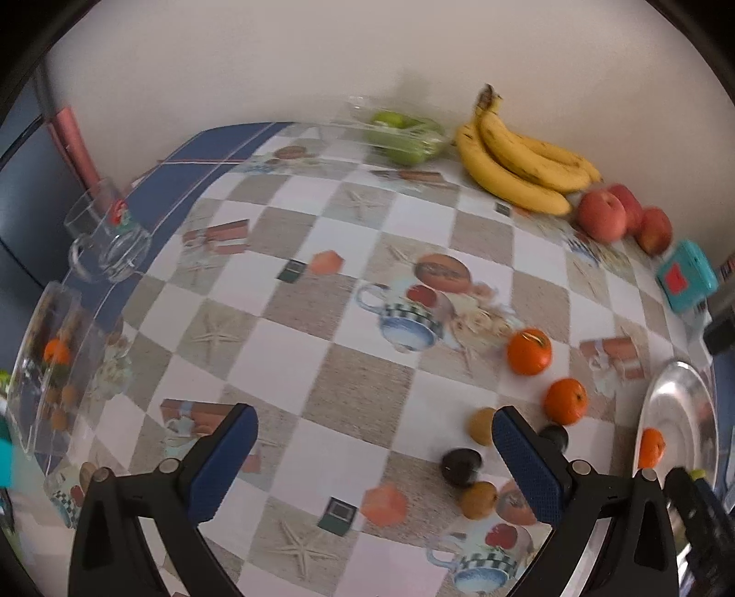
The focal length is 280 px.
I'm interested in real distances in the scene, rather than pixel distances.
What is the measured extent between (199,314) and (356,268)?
0.497ft

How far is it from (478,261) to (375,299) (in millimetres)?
107

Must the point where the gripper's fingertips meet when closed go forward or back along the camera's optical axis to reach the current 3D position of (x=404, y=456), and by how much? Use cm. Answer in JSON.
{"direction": "forward", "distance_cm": 4.3}

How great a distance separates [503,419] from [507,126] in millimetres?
431

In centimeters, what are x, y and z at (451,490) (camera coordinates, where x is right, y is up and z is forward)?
(5.3, -11.3, 16.1)

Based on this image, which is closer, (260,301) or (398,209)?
(260,301)

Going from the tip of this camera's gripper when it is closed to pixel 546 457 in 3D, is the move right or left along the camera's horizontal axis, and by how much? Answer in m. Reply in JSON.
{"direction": "right", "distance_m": 0.054}

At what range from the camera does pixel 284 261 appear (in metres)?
0.248

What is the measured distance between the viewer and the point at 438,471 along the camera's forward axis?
0.549 ft

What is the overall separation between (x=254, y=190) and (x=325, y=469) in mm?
308

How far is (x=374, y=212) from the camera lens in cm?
27.5

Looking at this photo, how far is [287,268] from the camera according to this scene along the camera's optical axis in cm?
24.5

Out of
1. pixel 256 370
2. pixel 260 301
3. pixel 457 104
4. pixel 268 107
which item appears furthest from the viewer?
pixel 268 107

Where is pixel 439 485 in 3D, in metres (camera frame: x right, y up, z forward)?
(0.045, -0.109, 0.163)

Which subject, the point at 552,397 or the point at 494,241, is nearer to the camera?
the point at 552,397

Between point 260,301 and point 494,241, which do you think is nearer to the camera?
point 260,301

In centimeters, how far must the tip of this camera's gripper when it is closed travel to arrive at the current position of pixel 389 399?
6.5

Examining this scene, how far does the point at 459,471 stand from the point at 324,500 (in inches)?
3.51

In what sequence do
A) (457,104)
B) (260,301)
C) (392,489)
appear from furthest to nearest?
1. (457,104)
2. (260,301)
3. (392,489)

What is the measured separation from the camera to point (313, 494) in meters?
0.159

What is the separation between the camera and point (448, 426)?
18.3 centimetres

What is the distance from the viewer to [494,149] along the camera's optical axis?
26.8 cm

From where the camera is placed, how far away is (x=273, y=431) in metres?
0.179

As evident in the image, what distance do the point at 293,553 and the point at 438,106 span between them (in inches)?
21.60

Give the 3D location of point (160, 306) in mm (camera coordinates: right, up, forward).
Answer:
(-216, 17, 227)

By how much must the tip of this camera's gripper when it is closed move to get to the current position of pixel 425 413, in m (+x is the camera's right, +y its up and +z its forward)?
(0.037, -0.029, 0.056)

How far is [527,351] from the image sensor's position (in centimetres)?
17.9
